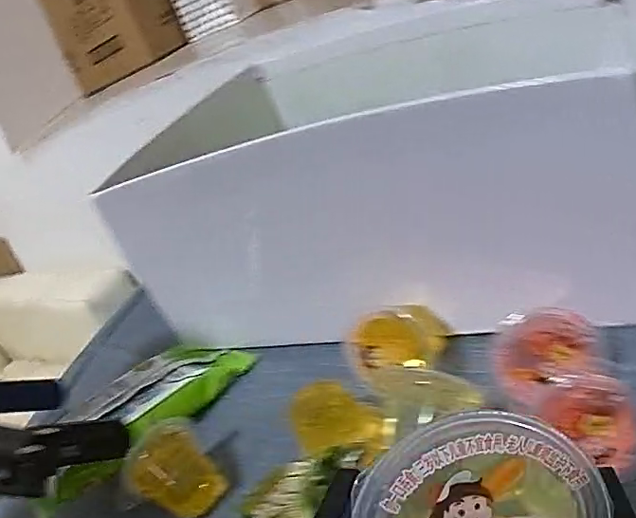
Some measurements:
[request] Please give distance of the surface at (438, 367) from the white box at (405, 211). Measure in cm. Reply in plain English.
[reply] Straight-line distance, the surface at (438, 367) to the white box at (405, 211): 7.6cm.
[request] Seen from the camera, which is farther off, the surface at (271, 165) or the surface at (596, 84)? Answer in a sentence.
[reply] Of the surface at (271, 165) and the surface at (596, 84), the one sitting further away is the surface at (271, 165).
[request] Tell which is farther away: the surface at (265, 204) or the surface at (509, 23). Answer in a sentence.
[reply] Out of the surface at (265, 204) and the surface at (509, 23), the one further from the camera is the surface at (509, 23).
